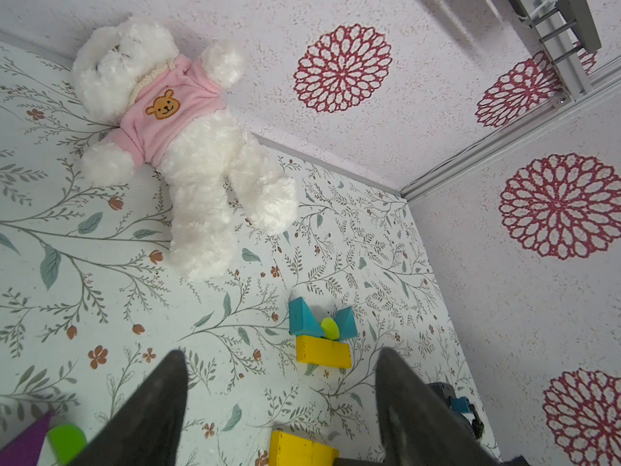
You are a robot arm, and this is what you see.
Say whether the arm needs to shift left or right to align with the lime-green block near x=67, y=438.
The answer is left.
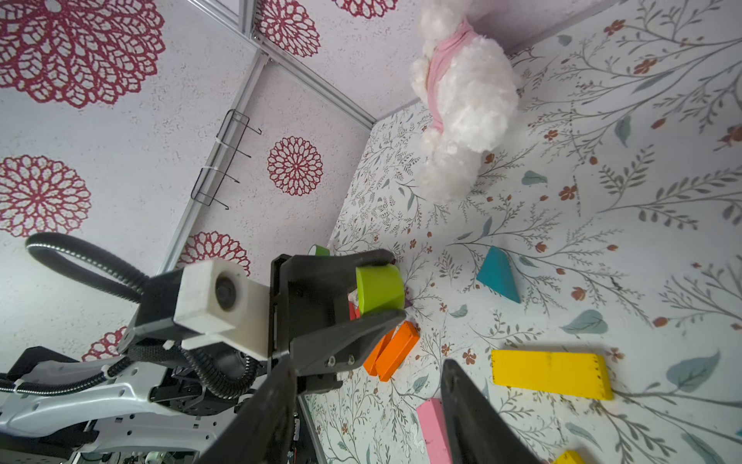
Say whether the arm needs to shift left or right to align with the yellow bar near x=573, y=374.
The answer is right.
